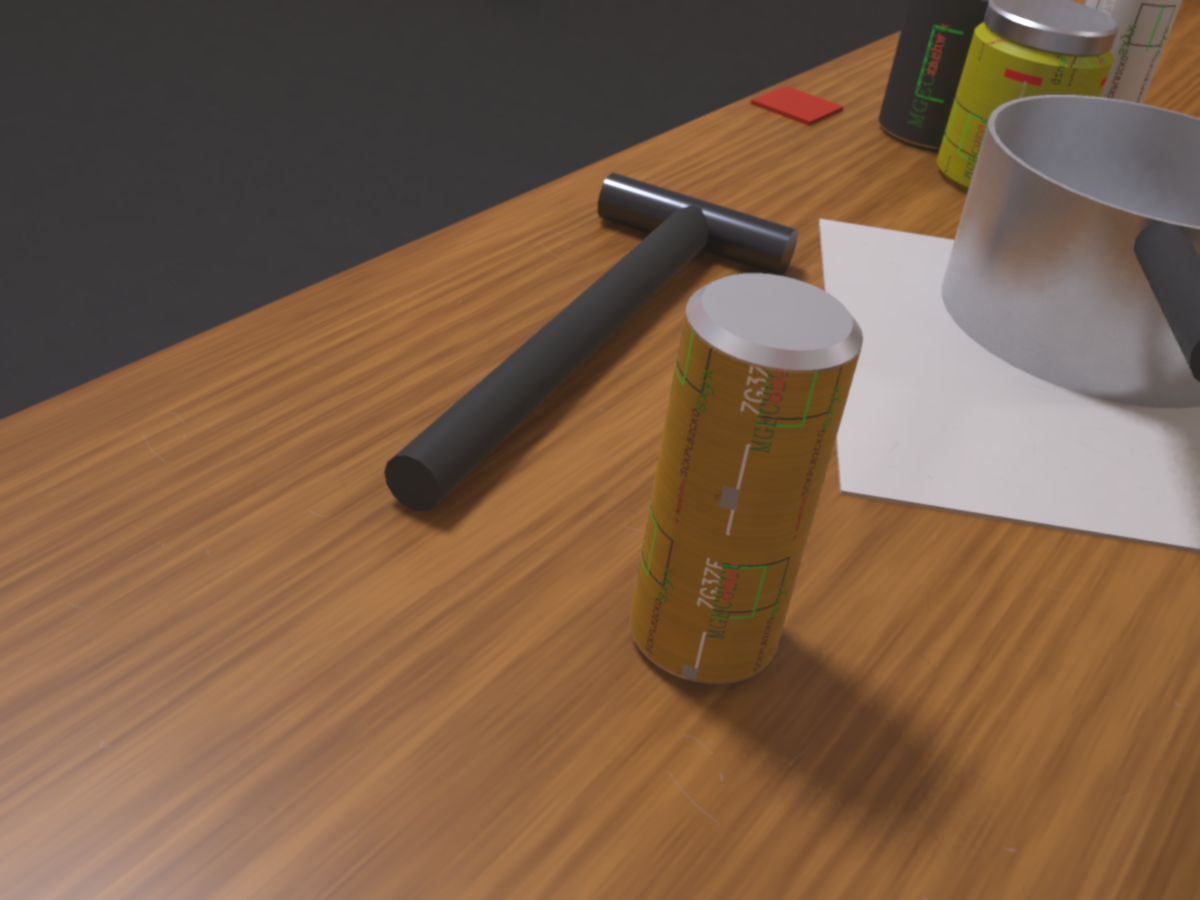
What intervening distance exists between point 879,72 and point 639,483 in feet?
2.00

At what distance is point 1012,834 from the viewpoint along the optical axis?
389 millimetres

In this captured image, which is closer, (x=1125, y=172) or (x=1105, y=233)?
(x=1105, y=233)

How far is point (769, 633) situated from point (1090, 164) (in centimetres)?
43.1

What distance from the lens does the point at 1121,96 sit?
86.7 cm

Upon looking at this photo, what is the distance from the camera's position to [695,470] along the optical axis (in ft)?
1.24

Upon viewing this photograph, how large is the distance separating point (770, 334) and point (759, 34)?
3.53 metres

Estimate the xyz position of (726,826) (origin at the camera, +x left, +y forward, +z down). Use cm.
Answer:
(-3.8, 37.9, 11.5)

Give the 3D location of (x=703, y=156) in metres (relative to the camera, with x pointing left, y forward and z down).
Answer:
(-0.067, 0.808, -0.190)

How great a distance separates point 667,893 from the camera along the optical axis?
35.7 centimetres

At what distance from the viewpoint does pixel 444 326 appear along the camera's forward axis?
59.7 centimetres

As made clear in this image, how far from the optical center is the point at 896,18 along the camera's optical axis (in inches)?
156.13

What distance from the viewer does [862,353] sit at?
24.40 inches

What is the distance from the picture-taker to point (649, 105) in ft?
10.07

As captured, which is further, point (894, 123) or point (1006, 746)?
point (894, 123)

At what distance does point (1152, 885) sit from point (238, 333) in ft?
1.40

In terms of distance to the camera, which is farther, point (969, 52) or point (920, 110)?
point (920, 110)
